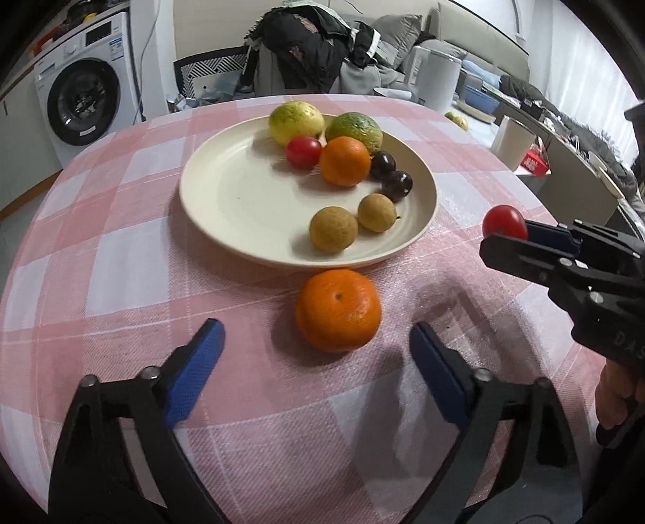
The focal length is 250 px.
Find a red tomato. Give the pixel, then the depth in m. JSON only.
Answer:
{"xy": [504, 222], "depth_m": 0.101}

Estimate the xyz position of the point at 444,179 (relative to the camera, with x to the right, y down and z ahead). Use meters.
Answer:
(0.138, -0.077, 0.230)

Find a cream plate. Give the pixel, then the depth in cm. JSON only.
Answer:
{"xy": [241, 201], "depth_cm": 17.8}

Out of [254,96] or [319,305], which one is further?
[254,96]

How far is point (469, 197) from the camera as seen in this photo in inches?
8.48

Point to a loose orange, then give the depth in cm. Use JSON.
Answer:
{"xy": [337, 309], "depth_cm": 10.3}

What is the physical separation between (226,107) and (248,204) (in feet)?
0.82

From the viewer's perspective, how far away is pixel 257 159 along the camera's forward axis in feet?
0.70

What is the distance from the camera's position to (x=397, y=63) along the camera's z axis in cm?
113.1

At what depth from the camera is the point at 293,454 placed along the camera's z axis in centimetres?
8.6

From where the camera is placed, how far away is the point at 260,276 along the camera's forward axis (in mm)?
145

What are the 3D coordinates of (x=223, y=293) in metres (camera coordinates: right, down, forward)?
(-0.053, 0.024, 0.136)

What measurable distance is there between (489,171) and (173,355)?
38.2cm

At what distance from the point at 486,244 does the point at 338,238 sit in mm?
82

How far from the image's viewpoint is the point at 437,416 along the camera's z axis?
0.10 metres

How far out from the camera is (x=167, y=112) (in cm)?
100.0

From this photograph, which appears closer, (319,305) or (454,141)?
(319,305)

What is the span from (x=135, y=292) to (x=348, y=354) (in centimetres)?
13.8

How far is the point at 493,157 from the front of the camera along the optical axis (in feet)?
0.99

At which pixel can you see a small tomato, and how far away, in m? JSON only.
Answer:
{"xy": [302, 152], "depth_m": 0.191}
